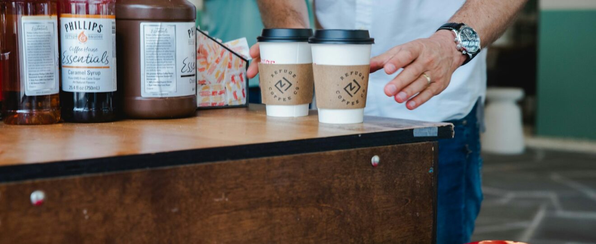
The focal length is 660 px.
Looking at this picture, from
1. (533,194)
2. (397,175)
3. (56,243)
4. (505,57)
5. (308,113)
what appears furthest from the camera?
(505,57)

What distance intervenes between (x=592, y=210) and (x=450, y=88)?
2501mm

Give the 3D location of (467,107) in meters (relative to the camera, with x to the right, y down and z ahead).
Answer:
(0.40, -0.03, 1.53)

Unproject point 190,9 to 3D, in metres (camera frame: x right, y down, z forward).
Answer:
(-0.18, -0.18, 1.07)

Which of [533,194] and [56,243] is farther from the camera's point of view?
[533,194]

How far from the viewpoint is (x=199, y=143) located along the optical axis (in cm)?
82

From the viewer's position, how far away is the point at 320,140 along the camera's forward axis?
2.88 feet

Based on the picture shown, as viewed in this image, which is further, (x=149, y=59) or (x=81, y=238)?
(x=149, y=59)

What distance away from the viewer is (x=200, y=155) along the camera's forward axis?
783mm

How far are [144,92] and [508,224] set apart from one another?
2.70 metres

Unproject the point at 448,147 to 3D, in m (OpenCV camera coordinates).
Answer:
(0.35, 0.06, 1.51)

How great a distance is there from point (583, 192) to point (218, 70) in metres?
3.33

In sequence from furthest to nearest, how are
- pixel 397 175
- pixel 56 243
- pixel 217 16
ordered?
pixel 217 16, pixel 397 175, pixel 56 243

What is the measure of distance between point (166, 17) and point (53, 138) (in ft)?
0.90

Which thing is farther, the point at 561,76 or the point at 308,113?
the point at 561,76

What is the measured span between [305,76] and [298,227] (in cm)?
32

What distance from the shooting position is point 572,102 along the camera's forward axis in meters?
5.66

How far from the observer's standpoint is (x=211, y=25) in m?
2.59

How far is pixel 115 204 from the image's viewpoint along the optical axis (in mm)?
733

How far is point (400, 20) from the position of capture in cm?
154

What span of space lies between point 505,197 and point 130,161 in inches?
139

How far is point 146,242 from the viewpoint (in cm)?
76

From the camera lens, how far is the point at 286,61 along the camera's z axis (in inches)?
42.8
